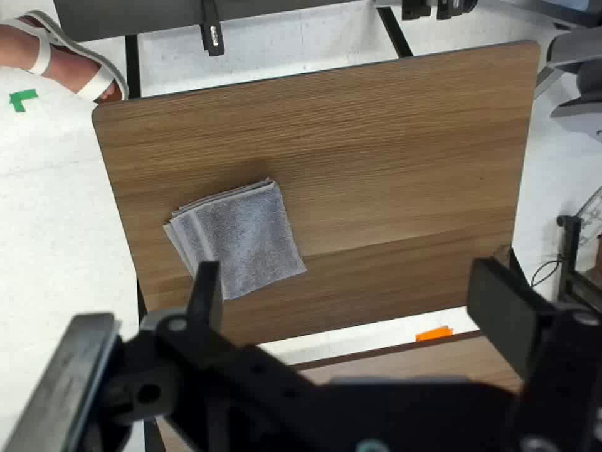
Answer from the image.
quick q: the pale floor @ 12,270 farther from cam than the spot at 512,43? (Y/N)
Y

